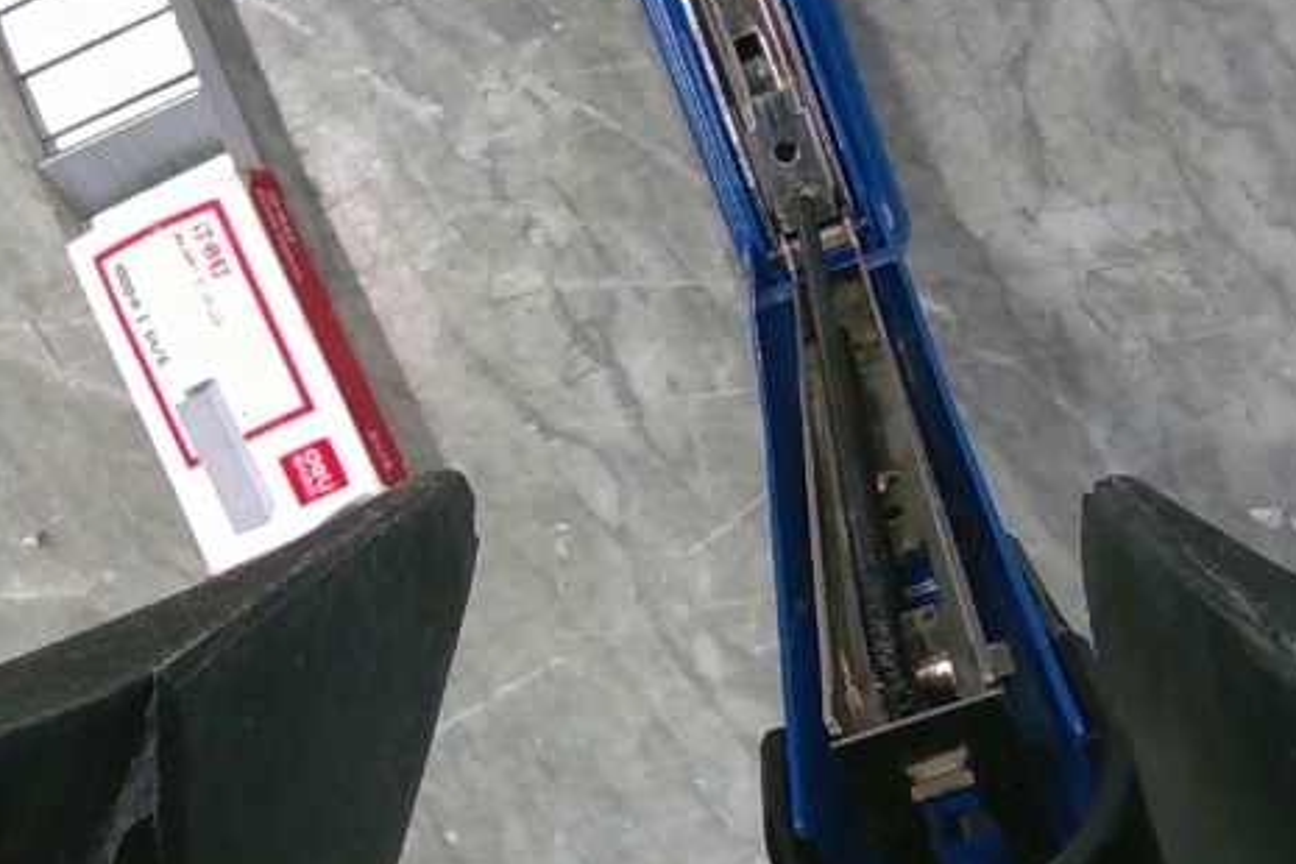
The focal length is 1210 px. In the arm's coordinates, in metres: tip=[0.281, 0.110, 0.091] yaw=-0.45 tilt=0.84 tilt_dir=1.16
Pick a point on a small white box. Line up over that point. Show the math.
Small white box: pixel (196, 274)
Going straight down, the gripper lands at: (813, 434)
Error right in the image ≈ -0.110 m
Error up in the image ≈ 0.031 m
Image right, in the arm's axes = (cos(yaw), sin(yaw)) = (cos(-0.45), sin(-0.45)) = (0.900, -0.435)
Image up, in the arm's axes = (-sin(yaw), cos(yaw)) = (0.435, 0.900)
Move = error right * image right + error up * image up = -0.110 * (0.900, -0.435) + 0.031 * (0.435, 0.900) = (-0.086, 0.076) m
Target = tip + move = (0.281, 0.110) + (-0.086, 0.076) = (0.195, 0.186) m
Distance to move = sqrt((-0.086)^2 + 0.076^2) = 0.115 m
Already lined up (within 0.02 m)? 0.115 >= 0.02, so no
